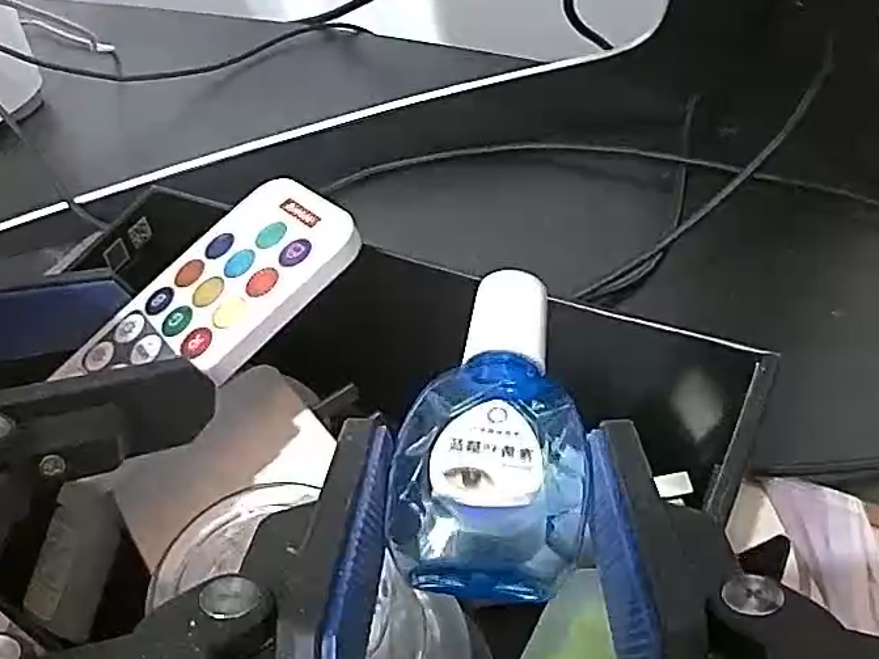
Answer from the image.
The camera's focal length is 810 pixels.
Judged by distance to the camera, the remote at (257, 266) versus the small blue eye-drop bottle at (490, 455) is farther.
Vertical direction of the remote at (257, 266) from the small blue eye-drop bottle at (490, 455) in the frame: up
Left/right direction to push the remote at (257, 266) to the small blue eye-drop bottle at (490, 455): right.
